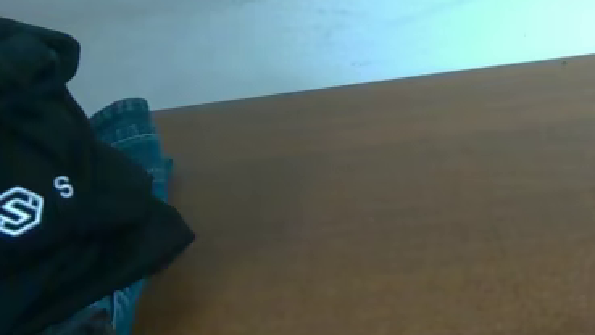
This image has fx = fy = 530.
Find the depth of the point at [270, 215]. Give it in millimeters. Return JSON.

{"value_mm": 434}

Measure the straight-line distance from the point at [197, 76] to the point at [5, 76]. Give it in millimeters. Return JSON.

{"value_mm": 379}

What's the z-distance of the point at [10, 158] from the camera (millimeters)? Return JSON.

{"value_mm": 275}

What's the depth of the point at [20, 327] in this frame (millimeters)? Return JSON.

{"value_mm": 295}

